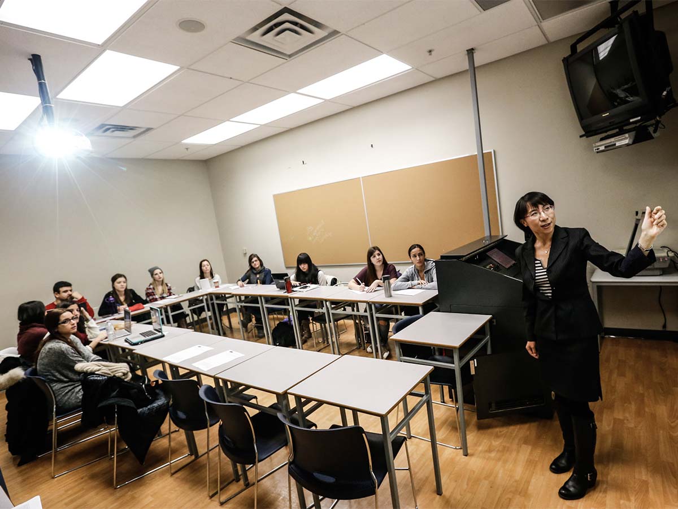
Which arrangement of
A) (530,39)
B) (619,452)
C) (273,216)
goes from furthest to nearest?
(273,216) → (530,39) → (619,452)

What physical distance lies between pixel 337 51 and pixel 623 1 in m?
2.31

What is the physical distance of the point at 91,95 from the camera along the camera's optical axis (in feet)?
10.9

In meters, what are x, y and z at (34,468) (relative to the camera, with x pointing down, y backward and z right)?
(1.72, -2.93, -2.44)

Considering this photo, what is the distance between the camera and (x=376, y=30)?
2904 millimetres

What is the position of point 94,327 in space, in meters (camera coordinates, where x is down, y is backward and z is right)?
(0.79, -3.94, -2.64)

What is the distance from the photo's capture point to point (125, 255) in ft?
19.7

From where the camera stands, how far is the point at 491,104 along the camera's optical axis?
4.02 metres

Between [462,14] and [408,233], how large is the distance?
8.42ft

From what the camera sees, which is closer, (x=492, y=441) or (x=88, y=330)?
(x=492, y=441)

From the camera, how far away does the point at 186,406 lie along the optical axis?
7.72 feet

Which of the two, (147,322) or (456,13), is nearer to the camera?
(456,13)

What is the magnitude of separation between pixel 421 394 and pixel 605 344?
262cm

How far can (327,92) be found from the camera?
4.26 meters

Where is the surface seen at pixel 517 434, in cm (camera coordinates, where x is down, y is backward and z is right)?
(121, -246, 120)

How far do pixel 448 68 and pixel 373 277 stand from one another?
2439mm

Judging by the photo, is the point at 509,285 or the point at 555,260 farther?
the point at 509,285

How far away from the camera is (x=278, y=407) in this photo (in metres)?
2.19

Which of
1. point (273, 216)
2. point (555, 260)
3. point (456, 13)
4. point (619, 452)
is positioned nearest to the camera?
point (555, 260)

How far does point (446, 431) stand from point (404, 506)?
2.45ft

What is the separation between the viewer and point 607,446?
7.25 feet

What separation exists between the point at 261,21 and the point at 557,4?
2307 millimetres

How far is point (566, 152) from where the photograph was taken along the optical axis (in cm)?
370
